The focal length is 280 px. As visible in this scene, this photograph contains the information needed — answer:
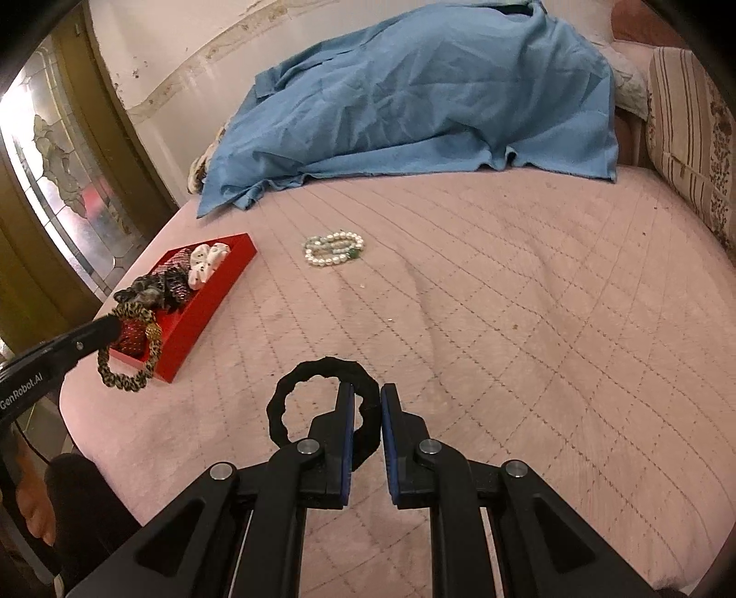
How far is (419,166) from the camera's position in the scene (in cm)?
45.2

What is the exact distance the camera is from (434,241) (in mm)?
306

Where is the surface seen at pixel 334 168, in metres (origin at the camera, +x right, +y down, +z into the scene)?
(-0.061, -0.311, 0.529)

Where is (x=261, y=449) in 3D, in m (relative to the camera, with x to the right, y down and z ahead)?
(-0.078, 0.101, 0.190)

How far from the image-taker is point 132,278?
56.2 cm

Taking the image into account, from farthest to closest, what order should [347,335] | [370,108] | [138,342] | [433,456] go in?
1. [370,108]
2. [138,342]
3. [347,335]
4. [433,456]

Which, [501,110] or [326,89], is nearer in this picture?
[501,110]

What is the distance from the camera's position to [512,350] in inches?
7.68

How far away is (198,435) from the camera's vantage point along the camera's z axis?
0.209 metres

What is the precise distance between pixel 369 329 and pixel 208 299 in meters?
0.215

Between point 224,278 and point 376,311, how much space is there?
21.9cm

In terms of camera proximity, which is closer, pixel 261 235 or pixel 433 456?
pixel 433 456

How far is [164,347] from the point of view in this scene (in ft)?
0.841

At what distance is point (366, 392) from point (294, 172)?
2.058 ft

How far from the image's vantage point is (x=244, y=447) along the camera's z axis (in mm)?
194

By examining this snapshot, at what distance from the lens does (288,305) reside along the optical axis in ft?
0.983

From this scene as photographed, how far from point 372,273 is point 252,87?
847mm
